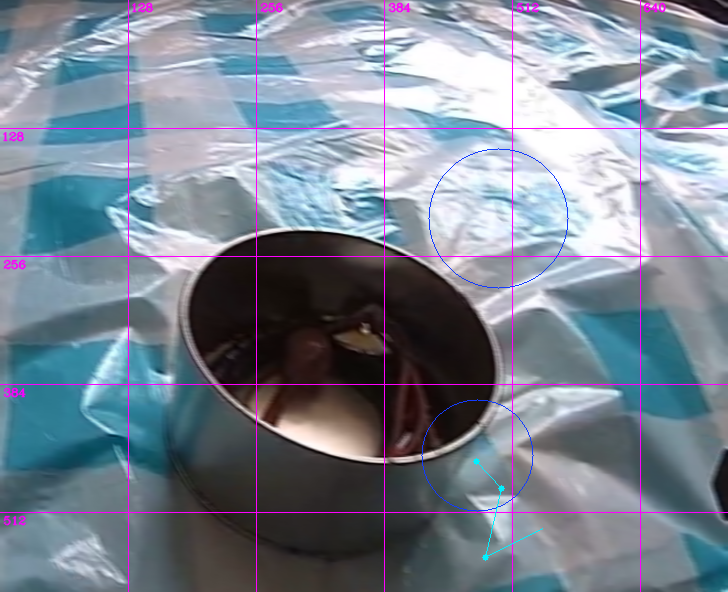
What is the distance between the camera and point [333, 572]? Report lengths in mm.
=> 184
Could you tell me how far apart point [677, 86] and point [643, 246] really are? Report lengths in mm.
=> 384
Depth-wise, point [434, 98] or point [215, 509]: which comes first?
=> point [215, 509]
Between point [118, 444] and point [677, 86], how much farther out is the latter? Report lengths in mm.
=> 417
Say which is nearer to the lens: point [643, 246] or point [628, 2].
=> point [643, 246]
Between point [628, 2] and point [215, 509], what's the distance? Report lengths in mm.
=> 864
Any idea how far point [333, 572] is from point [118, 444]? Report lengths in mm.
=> 75
